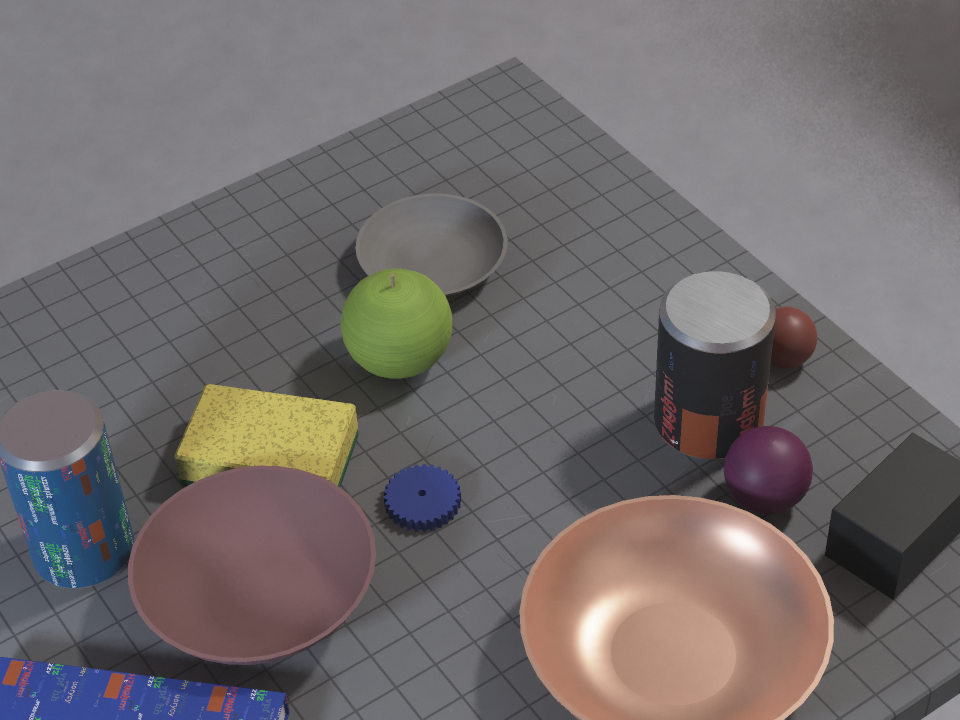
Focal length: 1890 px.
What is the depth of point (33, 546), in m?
1.18
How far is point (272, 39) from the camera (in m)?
2.87
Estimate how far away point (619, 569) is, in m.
1.19
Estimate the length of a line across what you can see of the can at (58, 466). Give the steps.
True span: about 13.2 cm
Opposite edges: (39, 392), (89, 586)
Apparent span = sqrt((89 - 39)^2 + (586 - 392)^2) = 200 px
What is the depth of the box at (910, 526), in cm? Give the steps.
True span: about 6.8 cm
Opposite edges: (863, 479), (938, 554)
Apparent span = sqrt((938 - 863)^2 + (554 - 479)^2) = 106 px
Depth = focal length * true span / apparent span = 1890 * 6.8 / 106 = 121.2 cm
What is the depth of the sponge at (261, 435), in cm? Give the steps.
True span: about 11.5 cm
Opposite edges: (183, 435), (357, 435)
Apparent span = 357 - 183 = 174 px
Depth = focal length * true span / apparent span = 1890 * 11.5 / 174 = 124.9 cm
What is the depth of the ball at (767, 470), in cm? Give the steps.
True span: about 5.5 cm
Opposite edges: (724, 470), (812, 470)
Apparent span = 812 - 724 = 88 px
Depth = focal length * true span / apparent span = 1890 * 5.5 / 88 = 118.1 cm
